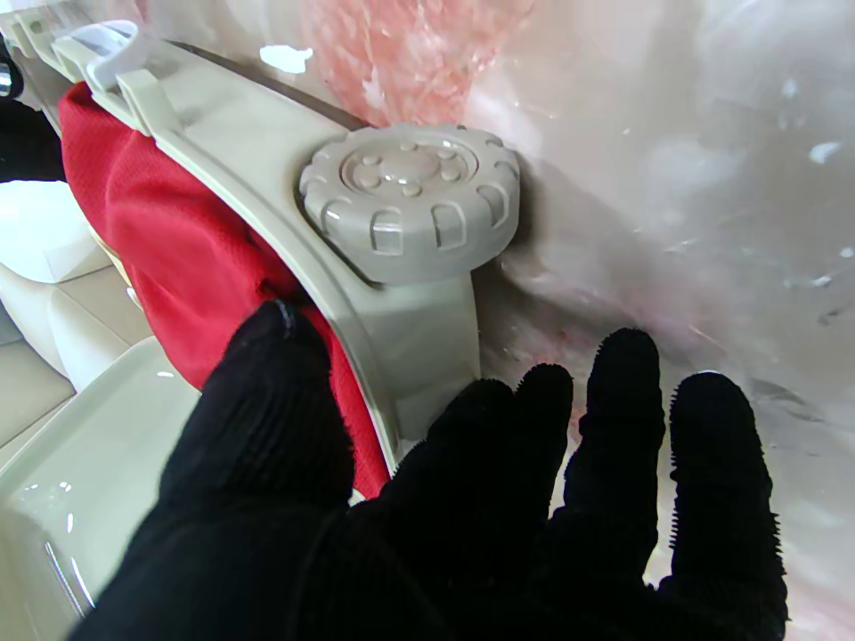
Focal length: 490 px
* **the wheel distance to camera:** 0.110m
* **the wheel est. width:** 0.052m
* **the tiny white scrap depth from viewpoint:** 0.191m
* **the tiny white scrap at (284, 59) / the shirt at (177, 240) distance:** 0.088m
